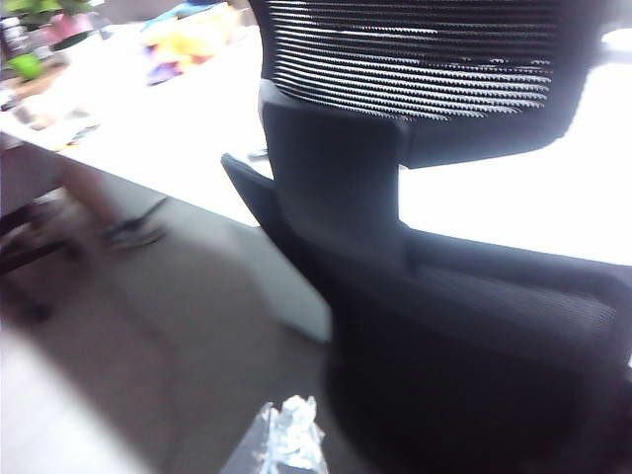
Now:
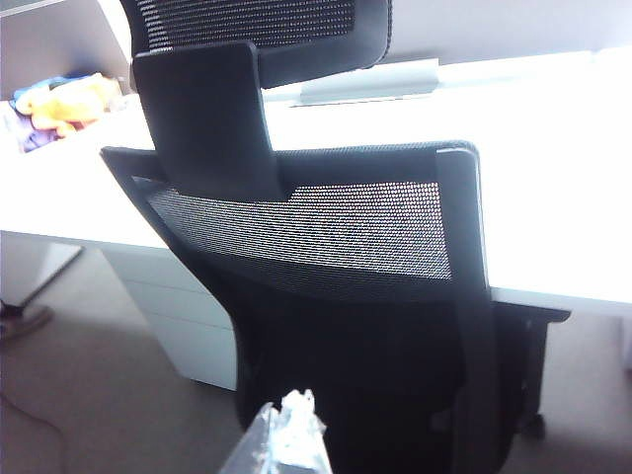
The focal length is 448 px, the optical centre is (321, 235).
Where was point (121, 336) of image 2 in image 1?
[223, 263]
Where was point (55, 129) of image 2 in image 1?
[177, 63]
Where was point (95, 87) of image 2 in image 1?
[219, 16]
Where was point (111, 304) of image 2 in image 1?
[216, 230]
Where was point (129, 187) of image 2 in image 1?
[244, 192]
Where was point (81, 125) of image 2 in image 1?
[201, 60]
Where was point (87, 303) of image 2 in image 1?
[196, 225]
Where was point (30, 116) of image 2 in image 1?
[156, 47]
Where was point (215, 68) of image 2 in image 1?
[354, 140]
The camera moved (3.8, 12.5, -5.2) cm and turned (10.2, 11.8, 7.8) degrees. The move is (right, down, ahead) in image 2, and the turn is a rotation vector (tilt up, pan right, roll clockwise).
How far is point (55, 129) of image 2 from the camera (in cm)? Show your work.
Match in image 1: (177, 63)
Lens distortion: small
With the camera's turn undone = (177, 63) rotated by (-10.2, -11.8, -7.8) degrees = (58, 166)
Parallax in y = 166 - 129 = 37 px
Pixels from centre = 166 - 235 = -69 px
Depth = (focal length · move down - pixels from centre · move ahead) / parallax = (448 · 12.5 - (-69) · (-5.2)) / 37 = (5600 - 358.8) / 37 = 5241.2 / 37 = 141.7 cm
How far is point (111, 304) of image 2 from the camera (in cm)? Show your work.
Match in image 1: (216, 230)
Lens distortion: small
With the camera's turn undone = (216, 230) rotated by (-10.2, -11.8, -7.8) degrees = (115, 336)
Parallax in y = 336 - 304 = 32 px
Pixels from centre = 336 - 235 = 101 px
Depth = (focal length · move down - pixels from centre · move ahead) / parallax = (448 · 12.5 - 101 · (-5.2)) / 32 = (5600 - (-525.2)) / 32 = 6125.2 / 32 = 191.4 cm
